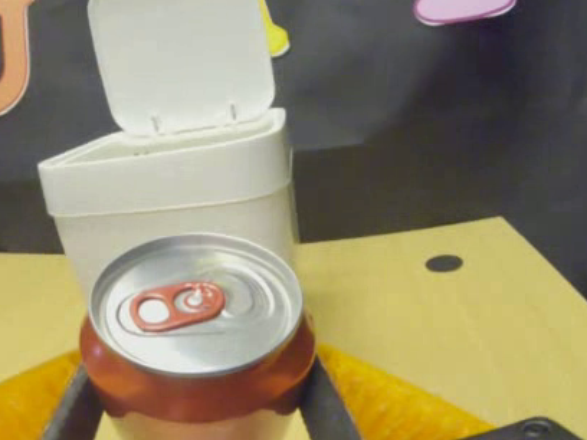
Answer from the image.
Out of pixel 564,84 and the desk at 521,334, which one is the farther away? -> Farther: pixel 564,84
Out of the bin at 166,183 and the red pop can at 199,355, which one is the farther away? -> Farther: the bin
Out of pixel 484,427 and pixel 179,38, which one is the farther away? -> Farther: pixel 179,38
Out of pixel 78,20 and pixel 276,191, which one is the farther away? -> Farther: pixel 78,20
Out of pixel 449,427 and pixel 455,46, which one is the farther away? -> Farther: pixel 455,46
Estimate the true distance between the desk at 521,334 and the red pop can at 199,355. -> My estimate is 0.456 m.
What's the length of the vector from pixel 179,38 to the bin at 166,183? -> That's roughly 0.229 m.
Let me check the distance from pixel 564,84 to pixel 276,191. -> Roughly 0.585 m in a straight line.
